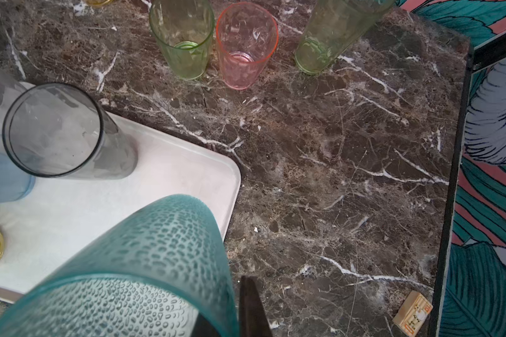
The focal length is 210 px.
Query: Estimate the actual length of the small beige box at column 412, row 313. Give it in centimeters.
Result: Roughly 6.3 cm at its longest.
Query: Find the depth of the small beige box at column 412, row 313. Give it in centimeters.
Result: Depth: 33.1 cm.
